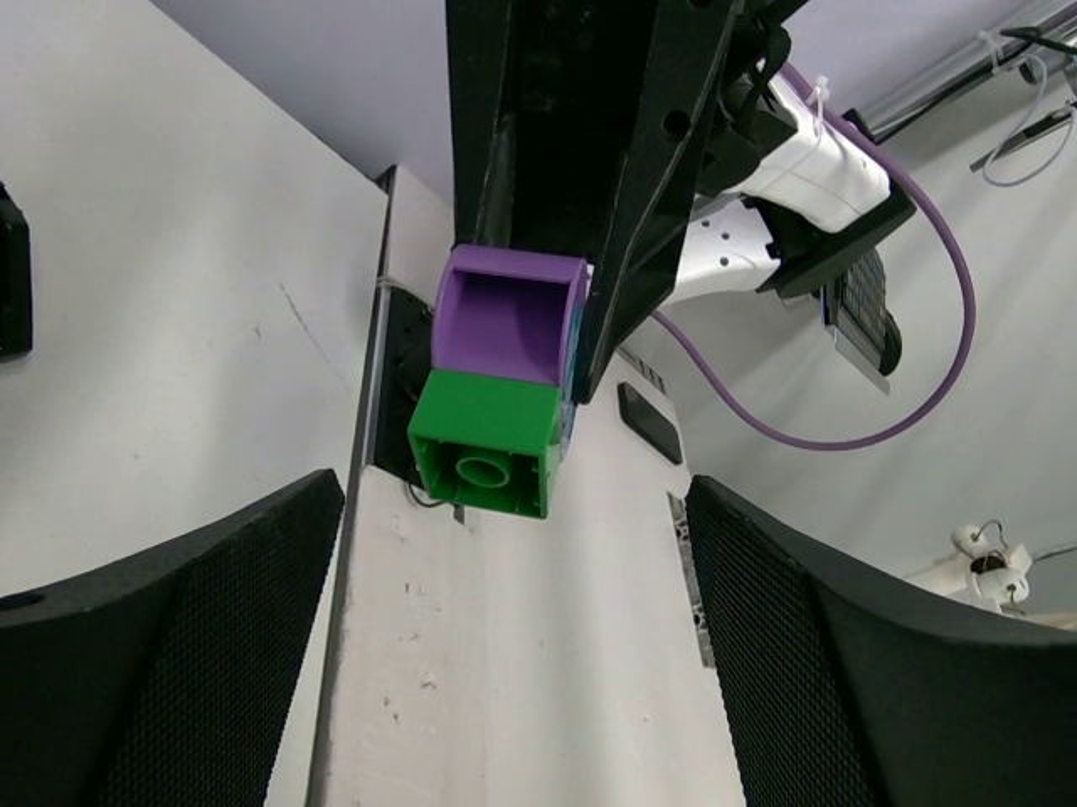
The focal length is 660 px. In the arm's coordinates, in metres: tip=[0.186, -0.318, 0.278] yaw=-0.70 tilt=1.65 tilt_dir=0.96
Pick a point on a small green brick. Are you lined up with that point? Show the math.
Small green brick: at (483, 432)
Where the gripper would land if it went straight down: (510, 485)
Error right in the image: about -0.013 m
Error up in the image: about 0.005 m
Image right, in the arm's axes = (cos(yaw), sin(yaw)) = (cos(-0.70), sin(-0.70)) = (0.765, -0.644)
Image up, in the arm's axes = (-sin(yaw), cos(yaw)) = (0.644, 0.765)
Move = error right * image right + error up * image up = -0.013 * (0.765, -0.644) + 0.005 * (0.644, 0.765) = (-0.007, 0.012) m
Goal = tip + move = (0.186, -0.318) + (-0.007, 0.012) = (0.179, -0.306) m
Length of the move = sqrt((-0.007)^2 + 0.012^2) = 0.014 m
Lined up (within 0.02 m)? 0.014 < 0.02, so yes
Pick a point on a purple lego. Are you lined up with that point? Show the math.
Purple lego: at (507, 301)
Where the gripper would land if it went straight down: (510, 485)
Error right in the image: about -0.021 m
Error up in the image: about 0.033 m
Image right, in the arm's axes = (cos(yaw), sin(yaw)) = (cos(-0.70), sin(-0.70)) = (0.765, -0.644)
Image up, in the arm's axes = (-sin(yaw), cos(yaw)) = (0.644, 0.765)
Move = error right * image right + error up * image up = -0.021 * (0.765, -0.644) + 0.033 * (0.644, 0.765) = (0.005, 0.039) m
Goal = tip + move = (0.186, -0.318) + (0.005, 0.039) = (0.191, -0.279) m
Length of the move = sqrt(0.005^2 + 0.039^2) = 0.039 m
Lined up (within 0.02 m)? 0.039 >= 0.02, so no
